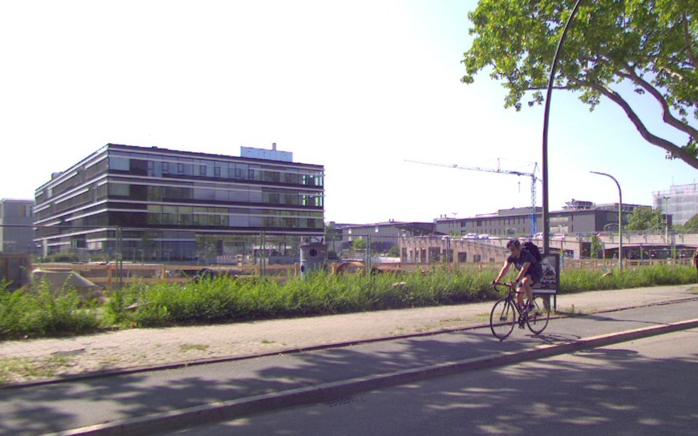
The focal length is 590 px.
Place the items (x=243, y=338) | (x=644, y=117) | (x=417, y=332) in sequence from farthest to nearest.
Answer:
(x=644, y=117)
(x=417, y=332)
(x=243, y=338)

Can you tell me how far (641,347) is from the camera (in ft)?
30.8

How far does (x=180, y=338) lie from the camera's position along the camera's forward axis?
9.35m

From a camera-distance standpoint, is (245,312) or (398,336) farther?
(245,312)

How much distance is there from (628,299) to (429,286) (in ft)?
19.2

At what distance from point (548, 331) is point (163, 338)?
6557 mm

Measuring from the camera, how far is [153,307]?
11491 millimetres

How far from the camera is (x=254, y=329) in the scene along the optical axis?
34.3 feet

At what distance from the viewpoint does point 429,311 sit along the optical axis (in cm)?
1315

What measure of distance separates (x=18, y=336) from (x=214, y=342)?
3374mm

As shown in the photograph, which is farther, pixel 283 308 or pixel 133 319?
pixel 283 308

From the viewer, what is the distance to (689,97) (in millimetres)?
27740

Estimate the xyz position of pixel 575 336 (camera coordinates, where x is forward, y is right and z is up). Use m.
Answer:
(9.98, 3.95, -1.99)

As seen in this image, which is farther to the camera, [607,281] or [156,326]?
[607,281]

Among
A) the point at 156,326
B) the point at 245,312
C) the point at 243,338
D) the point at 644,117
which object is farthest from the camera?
the point at 644,117

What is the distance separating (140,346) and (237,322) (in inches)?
113

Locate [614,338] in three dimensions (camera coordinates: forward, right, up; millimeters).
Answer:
(10338, 4818, -2091)

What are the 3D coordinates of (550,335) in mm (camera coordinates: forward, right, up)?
(10117, 3545, -1986)

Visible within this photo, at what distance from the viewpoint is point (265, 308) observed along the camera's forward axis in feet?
41.7

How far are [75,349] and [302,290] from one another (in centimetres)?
606

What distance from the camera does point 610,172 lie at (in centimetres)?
2483

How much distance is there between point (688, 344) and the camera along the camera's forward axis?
956 centimetres

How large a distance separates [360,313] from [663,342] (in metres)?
6.10
